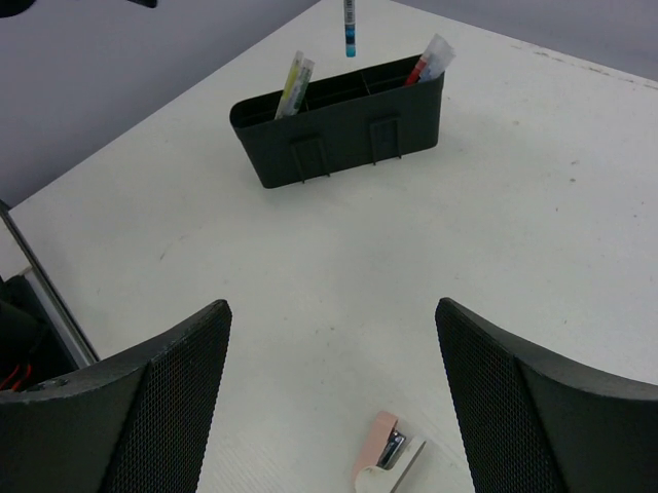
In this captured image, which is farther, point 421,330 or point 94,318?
point 94,318

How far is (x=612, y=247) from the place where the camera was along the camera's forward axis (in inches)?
15.54

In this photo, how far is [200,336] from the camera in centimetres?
11.9

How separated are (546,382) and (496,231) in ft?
1.225

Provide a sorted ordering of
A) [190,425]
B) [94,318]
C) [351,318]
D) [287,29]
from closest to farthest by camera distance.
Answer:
[190,425], [351,318], [94,318], [287,29]

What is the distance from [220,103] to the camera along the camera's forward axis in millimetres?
632

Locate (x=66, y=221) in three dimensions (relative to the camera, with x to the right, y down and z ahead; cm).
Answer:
(-36.8, -4.3, 54.3)

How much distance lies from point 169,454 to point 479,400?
8.1 centimetres

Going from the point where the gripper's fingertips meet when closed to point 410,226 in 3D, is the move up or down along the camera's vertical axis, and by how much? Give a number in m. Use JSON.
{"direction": "up", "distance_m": 0.047}

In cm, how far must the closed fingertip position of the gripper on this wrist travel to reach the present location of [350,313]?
25.7

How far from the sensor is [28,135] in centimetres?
58.2

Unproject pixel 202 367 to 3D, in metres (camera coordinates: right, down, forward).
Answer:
(-0.040, 0.034, 0.120)

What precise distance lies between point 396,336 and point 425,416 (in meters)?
0.075

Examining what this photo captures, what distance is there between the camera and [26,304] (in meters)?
0.457

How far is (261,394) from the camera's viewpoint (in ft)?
1.223

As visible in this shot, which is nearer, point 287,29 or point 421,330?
point 421,330

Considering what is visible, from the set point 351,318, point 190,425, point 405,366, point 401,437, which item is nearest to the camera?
point 190,425

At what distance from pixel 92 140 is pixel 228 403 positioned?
51.4 centimetres

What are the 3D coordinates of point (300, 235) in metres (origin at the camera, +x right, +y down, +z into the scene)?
(-0.042, -0.020, 0.466)

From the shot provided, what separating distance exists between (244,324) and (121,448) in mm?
346

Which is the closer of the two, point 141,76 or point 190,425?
point 190,425

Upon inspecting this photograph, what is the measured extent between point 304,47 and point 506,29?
32.5 cm

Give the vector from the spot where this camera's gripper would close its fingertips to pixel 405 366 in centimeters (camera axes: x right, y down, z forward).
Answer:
(6.3, 8.5, 21.6)

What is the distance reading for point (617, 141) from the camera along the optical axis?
465 mm

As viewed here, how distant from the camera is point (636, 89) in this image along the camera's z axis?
0.504 m

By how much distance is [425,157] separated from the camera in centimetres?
50.0

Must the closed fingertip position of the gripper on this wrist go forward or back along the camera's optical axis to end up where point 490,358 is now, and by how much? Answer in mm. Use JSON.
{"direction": "back", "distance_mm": 47}
